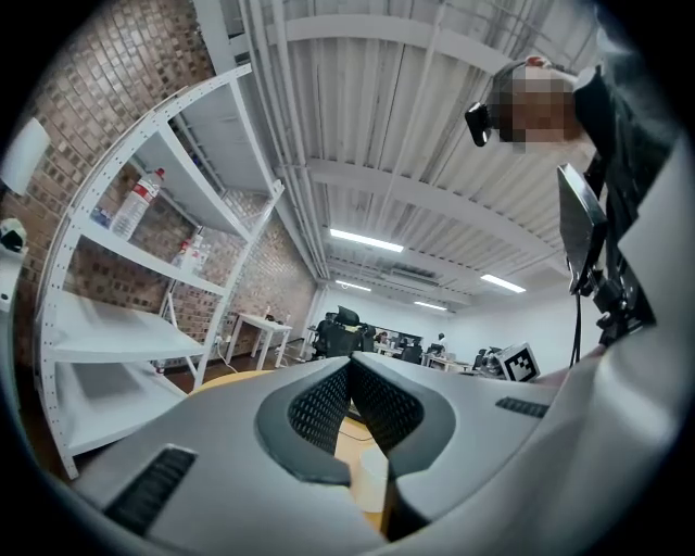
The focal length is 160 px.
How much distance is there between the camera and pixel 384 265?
4232 millimetres

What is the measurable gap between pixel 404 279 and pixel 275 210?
10.611ft

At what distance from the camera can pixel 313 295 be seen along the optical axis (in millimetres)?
4749

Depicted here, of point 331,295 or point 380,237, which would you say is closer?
point 380,237

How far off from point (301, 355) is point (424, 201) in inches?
145.88

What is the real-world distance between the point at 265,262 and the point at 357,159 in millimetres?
1910

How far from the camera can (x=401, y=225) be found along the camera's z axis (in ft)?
8.930

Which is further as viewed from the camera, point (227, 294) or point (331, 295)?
point (331, 295)

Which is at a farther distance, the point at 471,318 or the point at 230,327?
the point at 471,318

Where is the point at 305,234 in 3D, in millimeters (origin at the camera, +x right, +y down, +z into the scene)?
(-828, -823, 2982)

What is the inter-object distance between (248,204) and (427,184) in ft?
7.130

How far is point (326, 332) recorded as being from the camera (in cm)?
133.6

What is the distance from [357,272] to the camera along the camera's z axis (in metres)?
4.498

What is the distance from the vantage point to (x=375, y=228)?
2.970 meters

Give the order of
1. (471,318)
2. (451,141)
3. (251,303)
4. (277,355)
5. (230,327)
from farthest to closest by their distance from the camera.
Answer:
(471,318), (277,355), (251,303), (230,327), (451,141)

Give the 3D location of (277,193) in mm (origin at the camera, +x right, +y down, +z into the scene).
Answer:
(-577, -672, 1168)

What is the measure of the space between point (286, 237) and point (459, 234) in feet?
9.777

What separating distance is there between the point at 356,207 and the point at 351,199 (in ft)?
0.644

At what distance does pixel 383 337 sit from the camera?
4.231m

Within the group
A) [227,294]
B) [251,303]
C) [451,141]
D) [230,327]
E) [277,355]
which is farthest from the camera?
[277,355]

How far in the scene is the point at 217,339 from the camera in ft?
5.204

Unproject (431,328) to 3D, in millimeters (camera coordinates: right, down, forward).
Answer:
(2387, 1490, 4358)

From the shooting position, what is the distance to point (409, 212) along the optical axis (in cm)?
237.9
